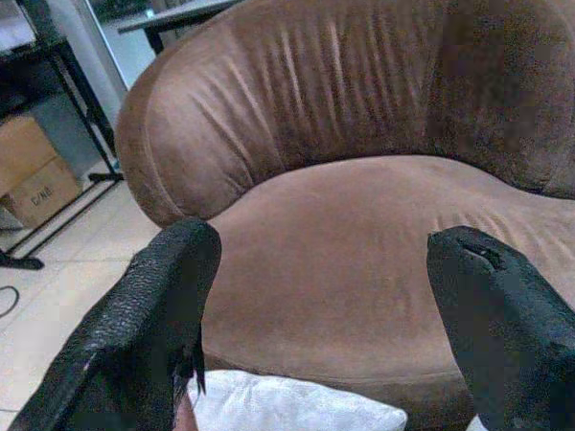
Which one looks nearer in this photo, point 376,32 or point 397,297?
point 397,297

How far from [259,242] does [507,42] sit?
51.4cm

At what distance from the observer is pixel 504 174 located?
0.679 metres

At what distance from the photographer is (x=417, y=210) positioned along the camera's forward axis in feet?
2.054

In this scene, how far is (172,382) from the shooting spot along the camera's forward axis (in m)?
0.072

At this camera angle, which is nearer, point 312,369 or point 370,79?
point 312,369

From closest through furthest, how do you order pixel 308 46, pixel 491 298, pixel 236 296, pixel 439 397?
pixel 491 298
pixel 439 397
pixel 236 296
pixel 308 46

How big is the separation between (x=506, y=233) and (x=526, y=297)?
55.9cm

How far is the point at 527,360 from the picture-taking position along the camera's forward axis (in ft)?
0.203

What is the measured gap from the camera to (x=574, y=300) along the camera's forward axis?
0.473 metres

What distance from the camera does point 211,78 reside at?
800mm

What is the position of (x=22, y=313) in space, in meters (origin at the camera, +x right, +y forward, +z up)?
(-0.908, 1.349, -0.337)

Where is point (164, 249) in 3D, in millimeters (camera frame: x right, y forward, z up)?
(-25, 81, -7)

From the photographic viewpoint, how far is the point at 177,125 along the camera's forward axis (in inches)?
29.47

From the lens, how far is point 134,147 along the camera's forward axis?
723 millimetres

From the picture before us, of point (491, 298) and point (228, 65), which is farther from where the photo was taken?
point (228, 65)

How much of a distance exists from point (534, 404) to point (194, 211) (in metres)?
0.756

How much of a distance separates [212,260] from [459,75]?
0.738 metres

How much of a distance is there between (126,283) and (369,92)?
80.4 centimetres

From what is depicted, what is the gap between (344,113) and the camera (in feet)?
2.719

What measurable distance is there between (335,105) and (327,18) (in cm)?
17.8

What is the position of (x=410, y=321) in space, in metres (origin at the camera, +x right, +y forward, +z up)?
(0.154, 0.486, -0.132)

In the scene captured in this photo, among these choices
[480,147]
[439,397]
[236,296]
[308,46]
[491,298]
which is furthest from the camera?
[308,46]
